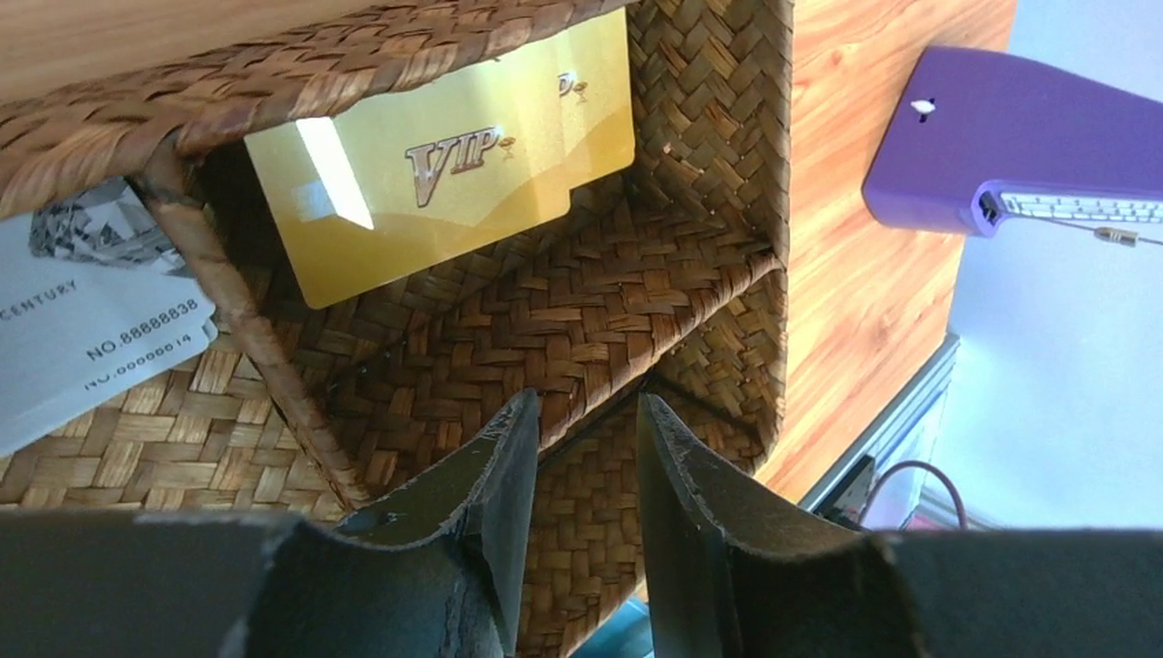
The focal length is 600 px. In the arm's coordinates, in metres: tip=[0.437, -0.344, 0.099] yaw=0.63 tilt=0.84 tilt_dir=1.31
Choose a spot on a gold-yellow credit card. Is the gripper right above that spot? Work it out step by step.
Gold-yellow credit card: at (405, 181)
Spot straight below the gripper: (441, 317)
Gap right in the picture ≈ -0.020 m
Gap up in the picture ≈ 0.051 m
Picture right, in the arm's axes = (cos(yaw), sin(yaw)) = (cos(0.63), sin(0.63)) = (0.808, 0.589)
Picture up, in the arm's axes = (-sin(yaw), cos(yaw)) = (-0.589, 0.808)
Move = gap right · picture right + gap up · picture up = -0.020 · (0.808, 0.589) + 0.051 · (-0.589, 0.808) = (-0.046, 0.029) m
New position = tip + move = (0.437, -0.344) + (-0.046, 0.029) = (0.391, -0.315) m
Length of the move = √((-0.046)² + 0.029²) = 0.054 m
Lined up (within 0.02 m)? 0.054 ≥ 0.02, so no
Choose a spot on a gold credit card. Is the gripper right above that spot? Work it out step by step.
Gold credit card: at (591, 44)
Spot straight below the gripper: (441, 317)
Gap right in the picture ≈ 0.041 m
Gap up in the picture ≈ 0.085 m
Picture right, in the arm's axes = (cos(yaw), sin(yaw)) = (cos(0.63), sin(0.63)) = (0.808, 0.589)
Picture up, in the arm's axes = (-sin(yaw), cos(yaw)) = (-0.589, 0.808)
Move = gap right · picture right + gap up · picture up = 0.041 · (0.808, 0.589) + 0.085 · (-0.589, 0.808) = (-0.017, 0.093) m
New position = tip + move = (0.437, -0.344) + (-0.017, 0.093) = (0.420, -0.251) m
Length of the move = √((-0.017)² + 0.093²) = 0.095 m
Lined up (within 0.02 m)? 0.095 ≥ 0.02, so no
